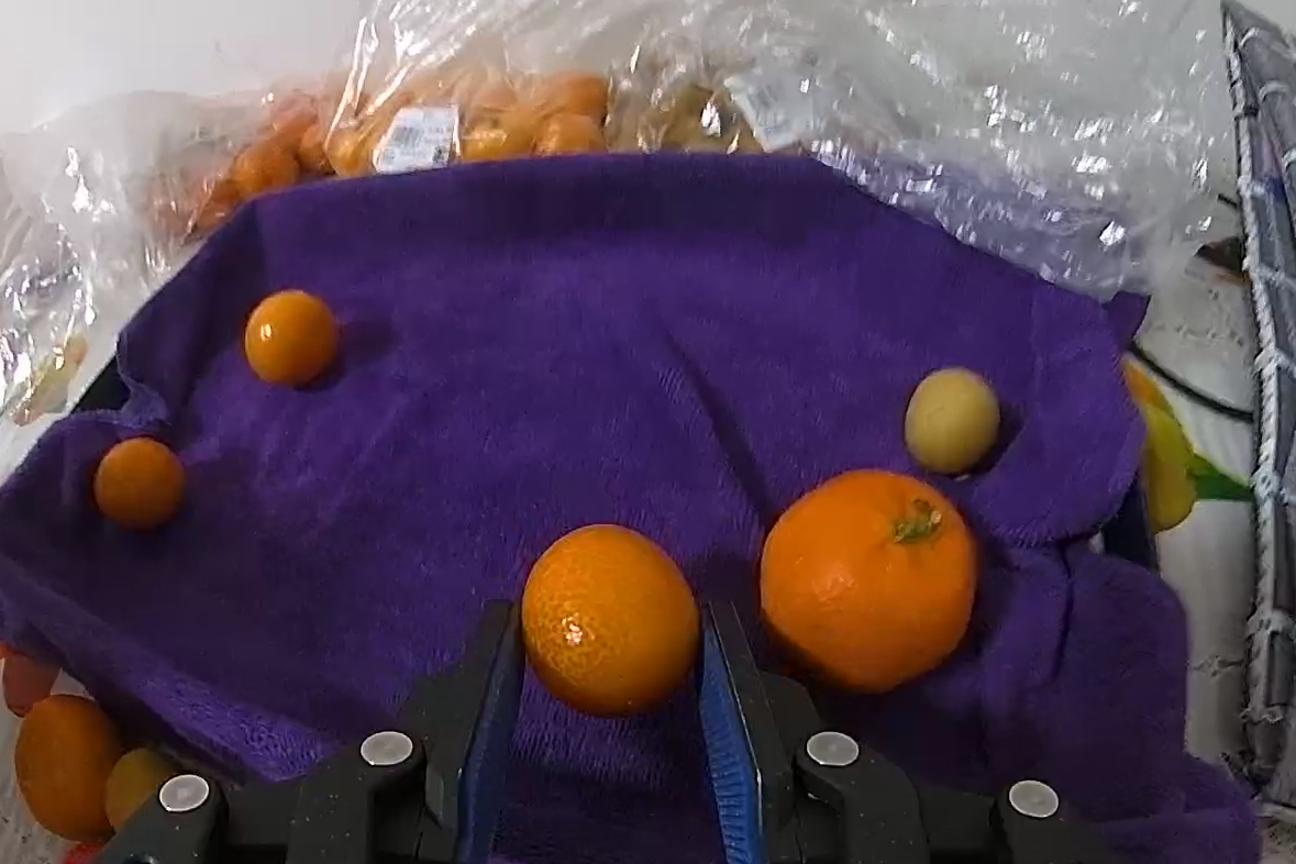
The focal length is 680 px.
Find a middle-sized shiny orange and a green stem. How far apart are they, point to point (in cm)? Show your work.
Middle-sized shiny orange: pixel (610, 617), depth ≈ 10.8 cm
Green stem: pixel (919, 524), depth ≈ 10.9 cm
Gap across the image ≈ 5.6 cm
Depth gap = 10.9 - 10.8 = 0.1 cm
Straight-line distance = √(gap across the image² + depth gap²) = √(5.6² + 0.1²) = 5.6 cm
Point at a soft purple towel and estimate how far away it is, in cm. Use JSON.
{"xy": [596, 317], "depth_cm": 21.4}
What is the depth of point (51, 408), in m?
0.272
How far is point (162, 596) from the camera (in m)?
0.172
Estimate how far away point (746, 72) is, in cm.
22.4
